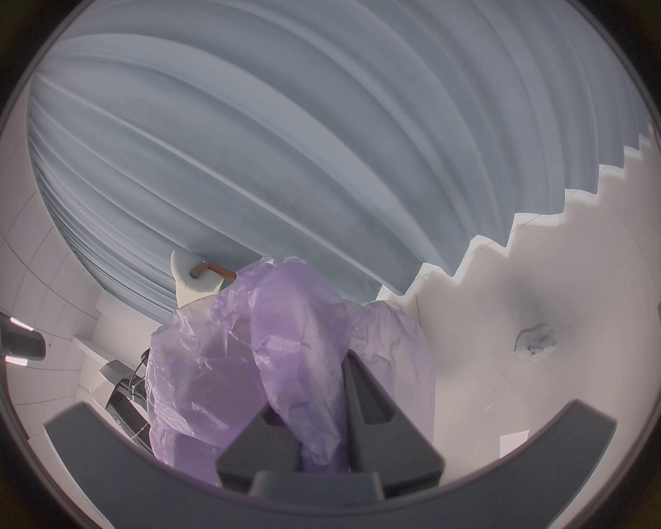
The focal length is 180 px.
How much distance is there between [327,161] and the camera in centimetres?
37.7

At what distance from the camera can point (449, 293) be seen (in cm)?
53.2

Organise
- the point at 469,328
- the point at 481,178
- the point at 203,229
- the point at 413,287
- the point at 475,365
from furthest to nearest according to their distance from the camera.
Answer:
the point at 413,287 → the point at 203,229 → the point at 469,328 → the point at 475,365 → the point at 481,178

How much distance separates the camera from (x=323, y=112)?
243mm

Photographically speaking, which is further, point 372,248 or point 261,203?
point 372,248

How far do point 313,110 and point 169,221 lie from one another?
24.23 inches

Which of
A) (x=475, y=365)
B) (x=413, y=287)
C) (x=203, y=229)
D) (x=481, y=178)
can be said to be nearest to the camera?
(x=481, y=178)

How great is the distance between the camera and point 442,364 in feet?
1.440

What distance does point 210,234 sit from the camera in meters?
0.568

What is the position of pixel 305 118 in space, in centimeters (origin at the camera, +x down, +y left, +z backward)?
(-24.3, 4.2, -24.5)

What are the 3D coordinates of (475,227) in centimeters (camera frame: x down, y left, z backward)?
(-11.8, -46.1, -46.1)

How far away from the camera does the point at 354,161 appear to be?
0.294 meters

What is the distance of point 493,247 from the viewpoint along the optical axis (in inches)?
17.70

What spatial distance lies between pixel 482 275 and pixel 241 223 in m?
0.755

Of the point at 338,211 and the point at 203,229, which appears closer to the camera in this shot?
the point at 338,211

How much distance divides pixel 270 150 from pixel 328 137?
166 millimetres

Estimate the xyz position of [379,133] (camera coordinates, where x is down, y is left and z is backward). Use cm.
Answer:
(-25.3, -9.5, -29.2)

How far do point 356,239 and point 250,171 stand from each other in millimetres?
320

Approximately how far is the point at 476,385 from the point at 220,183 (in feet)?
2.960

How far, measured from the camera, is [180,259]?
41.2 centimetres

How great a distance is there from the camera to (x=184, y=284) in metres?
0.380

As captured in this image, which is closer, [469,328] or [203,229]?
[469,328]

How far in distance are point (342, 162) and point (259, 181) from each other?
0.195 meters
